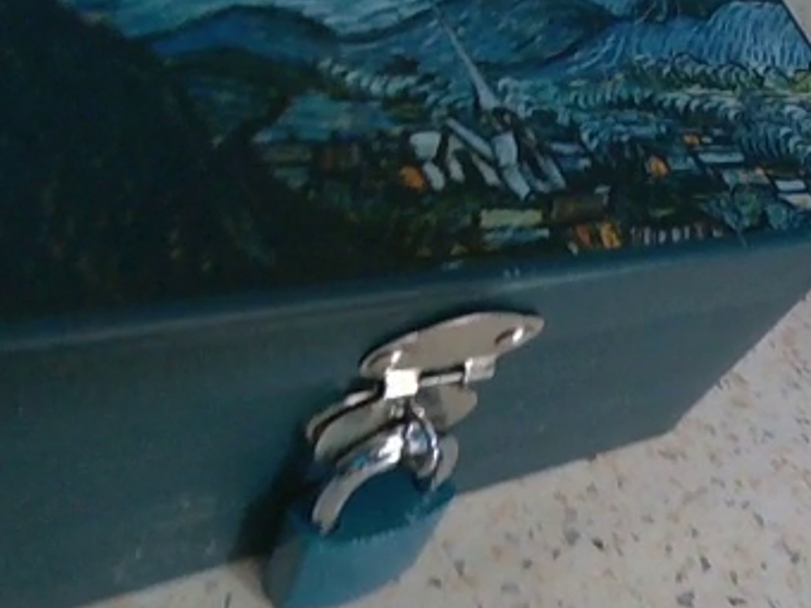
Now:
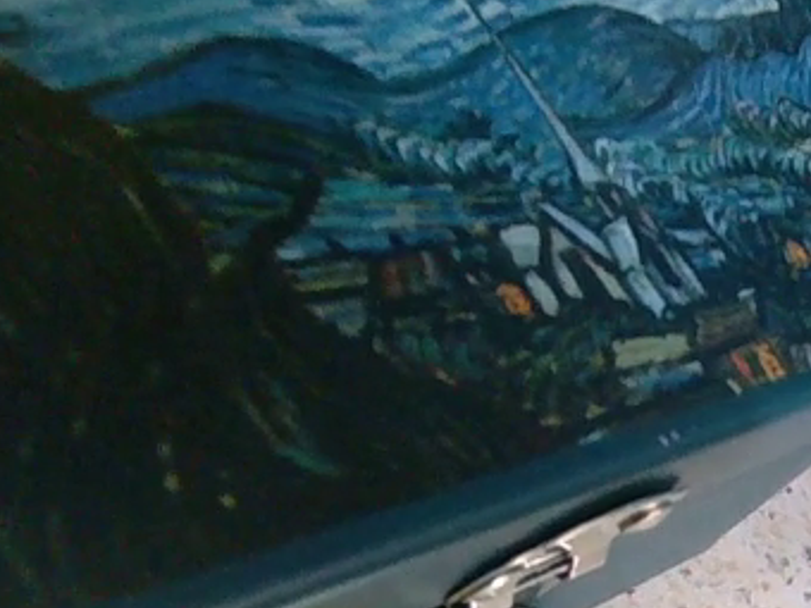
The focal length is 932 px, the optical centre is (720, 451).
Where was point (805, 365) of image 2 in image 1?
moved
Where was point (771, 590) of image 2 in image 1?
hidden
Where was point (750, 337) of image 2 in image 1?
moved
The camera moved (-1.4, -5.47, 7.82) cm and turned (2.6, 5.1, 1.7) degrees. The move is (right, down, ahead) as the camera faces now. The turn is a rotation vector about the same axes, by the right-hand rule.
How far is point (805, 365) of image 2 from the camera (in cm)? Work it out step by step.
Match in image 1: it moved, so can't triangulate
Depth by eye ≈ 8.2 cm
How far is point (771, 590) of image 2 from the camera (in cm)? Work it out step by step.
Match in image 1: hidden, so can't triangulate
Depth by eye ≈ 17.3 cm
